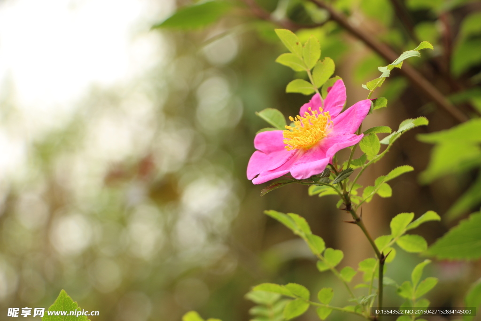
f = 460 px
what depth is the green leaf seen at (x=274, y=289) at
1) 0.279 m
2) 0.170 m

2

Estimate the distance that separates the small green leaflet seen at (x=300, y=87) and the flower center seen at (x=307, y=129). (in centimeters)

1.6 cm

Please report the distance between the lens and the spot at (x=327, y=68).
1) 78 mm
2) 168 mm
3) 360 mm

2

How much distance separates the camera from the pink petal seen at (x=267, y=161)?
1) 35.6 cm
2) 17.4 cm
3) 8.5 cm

2

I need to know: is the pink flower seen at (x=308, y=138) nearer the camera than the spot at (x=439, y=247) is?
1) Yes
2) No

1

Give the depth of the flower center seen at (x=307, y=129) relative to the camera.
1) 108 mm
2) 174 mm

2

